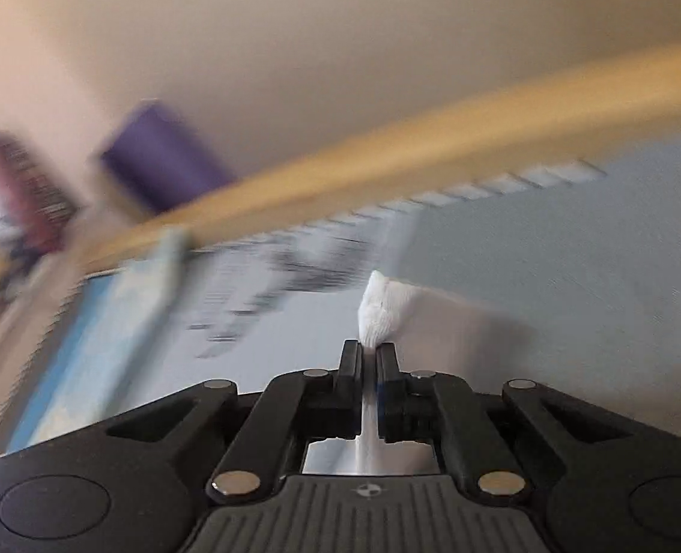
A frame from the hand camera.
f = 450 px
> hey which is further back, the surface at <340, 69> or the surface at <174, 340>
From the camera's viewpoint, the farther of the surface at <340, 69> and the surface at <174, 340> is the surface at <340, 69>.
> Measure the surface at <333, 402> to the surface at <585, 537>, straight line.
The segment joining the surface at <333, 402> and the surface at <585, 537> has a length of 6.1 cm.
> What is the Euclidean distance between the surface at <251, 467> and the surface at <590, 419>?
Taking depth into account, the surface at <251, 467> and the surface at <590, 419> are 6.1 cm apart.
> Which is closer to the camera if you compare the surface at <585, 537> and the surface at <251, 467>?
The nearer to the camera, of the surface at <585, 537> and the surface at <251, 467>, is the surface at <585, 537>.
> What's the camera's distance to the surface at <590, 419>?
Relative to the camera, the surface at <590, 419> sits at a depth of 7.2 cm.
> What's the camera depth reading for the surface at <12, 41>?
From the lens, the surface at <12, 41> is about 93.8 cm away.
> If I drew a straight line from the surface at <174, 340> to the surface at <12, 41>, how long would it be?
The distance of the surface at <174, 340> from the surface at <12, 41> is about 116.9 cm.
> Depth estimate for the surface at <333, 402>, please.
The surface at <333, 402> sits 9.6 cm from the camera.
